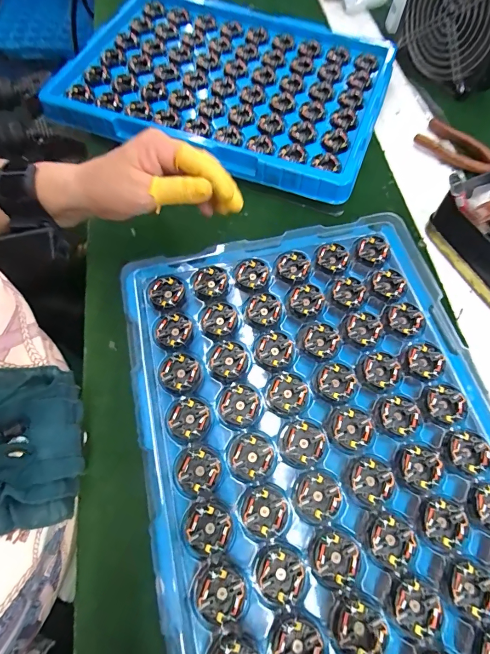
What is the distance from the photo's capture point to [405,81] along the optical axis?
1.630 ft

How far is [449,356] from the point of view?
30.3 centimetres

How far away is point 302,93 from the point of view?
438mm

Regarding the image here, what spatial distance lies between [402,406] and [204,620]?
0.662ft

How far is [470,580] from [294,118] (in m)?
0.46

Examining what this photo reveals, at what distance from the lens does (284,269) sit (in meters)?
0.34

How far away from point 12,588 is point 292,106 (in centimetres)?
49.9

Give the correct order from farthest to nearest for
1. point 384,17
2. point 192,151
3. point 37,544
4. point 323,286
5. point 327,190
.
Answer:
point 384,17 > point 327,190 > point 323,286 > point 192,151 > point 37,544

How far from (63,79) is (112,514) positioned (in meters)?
0.47

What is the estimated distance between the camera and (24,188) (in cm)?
30.5

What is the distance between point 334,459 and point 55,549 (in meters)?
0.20

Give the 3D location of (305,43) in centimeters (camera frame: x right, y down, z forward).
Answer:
(8.1, -37.6, 47.4)

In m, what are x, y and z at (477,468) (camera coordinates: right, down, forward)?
(0.172, 0.105, 0.264)

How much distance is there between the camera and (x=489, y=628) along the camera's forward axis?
0.23 m

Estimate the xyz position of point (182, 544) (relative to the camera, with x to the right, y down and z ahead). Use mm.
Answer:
(-43, 150, 251)

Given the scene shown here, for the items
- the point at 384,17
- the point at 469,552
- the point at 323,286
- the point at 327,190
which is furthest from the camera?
the point at 384,17

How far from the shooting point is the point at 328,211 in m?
0.40

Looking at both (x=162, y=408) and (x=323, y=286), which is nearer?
(x=162, y=408)

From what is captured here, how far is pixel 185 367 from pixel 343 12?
2.126 ft

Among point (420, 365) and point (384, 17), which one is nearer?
point (420, 365)

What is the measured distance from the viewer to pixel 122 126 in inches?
15.94

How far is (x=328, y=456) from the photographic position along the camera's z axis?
0.885ft

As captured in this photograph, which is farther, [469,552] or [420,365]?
[420,365]
